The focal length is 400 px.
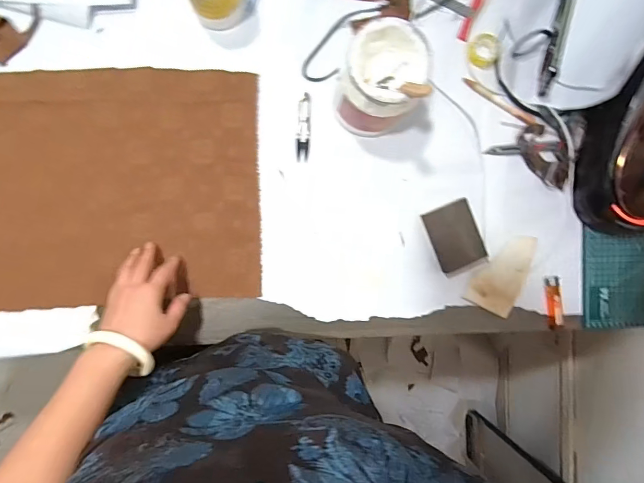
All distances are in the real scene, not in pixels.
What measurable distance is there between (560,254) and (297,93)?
52.1 cm

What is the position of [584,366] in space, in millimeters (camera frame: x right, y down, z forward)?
(715, 340, 1098)

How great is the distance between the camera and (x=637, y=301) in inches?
29.19

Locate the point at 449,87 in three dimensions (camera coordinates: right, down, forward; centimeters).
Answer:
(20.5, -24.8, 65.0)

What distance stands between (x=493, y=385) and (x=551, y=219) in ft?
3.28

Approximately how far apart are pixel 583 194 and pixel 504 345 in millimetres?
896

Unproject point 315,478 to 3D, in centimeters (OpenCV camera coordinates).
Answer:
(-0.3, 12.8, 21.8)

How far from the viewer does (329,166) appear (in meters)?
0.64

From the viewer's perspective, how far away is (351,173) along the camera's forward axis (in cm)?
64.1

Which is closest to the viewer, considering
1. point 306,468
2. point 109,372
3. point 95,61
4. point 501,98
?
point 306,468

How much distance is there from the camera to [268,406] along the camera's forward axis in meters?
0.33

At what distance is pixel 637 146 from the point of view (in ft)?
2.02

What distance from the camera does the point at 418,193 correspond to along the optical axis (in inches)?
25.69

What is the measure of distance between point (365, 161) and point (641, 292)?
57.1 centimetres

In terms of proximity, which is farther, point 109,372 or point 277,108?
point 277,108

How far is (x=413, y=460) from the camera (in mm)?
235

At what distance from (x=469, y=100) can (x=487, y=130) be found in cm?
5.7

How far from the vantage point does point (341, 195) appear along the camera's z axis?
2.107 ft

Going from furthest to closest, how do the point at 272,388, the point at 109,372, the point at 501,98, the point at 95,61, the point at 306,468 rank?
1. the point at 501,98
2. the point at 95,61
3. the point at 109,372
4. the point at 272,388
5. the point at 306,468

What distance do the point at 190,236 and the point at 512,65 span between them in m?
0.60

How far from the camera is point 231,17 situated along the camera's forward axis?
2.029 feet

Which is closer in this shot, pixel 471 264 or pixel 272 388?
pixel 272 388
